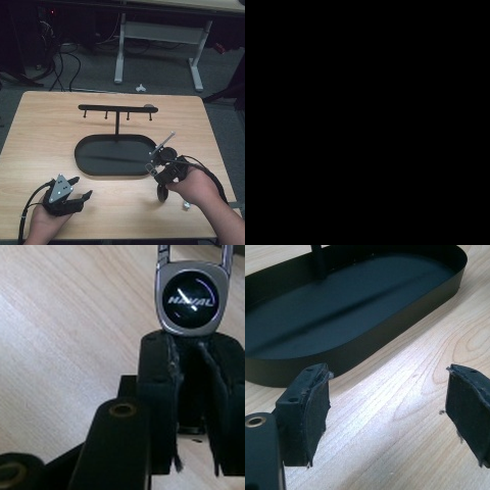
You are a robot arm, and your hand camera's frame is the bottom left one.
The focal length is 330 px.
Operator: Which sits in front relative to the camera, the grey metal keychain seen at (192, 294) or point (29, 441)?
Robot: The grey metal keychain seen at (192, 294).
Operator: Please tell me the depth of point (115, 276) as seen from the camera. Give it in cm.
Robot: 19.4 cm.
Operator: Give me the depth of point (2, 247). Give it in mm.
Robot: 200 mm.
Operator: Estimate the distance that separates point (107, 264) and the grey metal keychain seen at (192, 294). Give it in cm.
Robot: 12.4 cm.
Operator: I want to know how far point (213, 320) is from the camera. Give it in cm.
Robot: 8.2 cm.
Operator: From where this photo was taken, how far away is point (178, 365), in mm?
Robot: 92 mm.
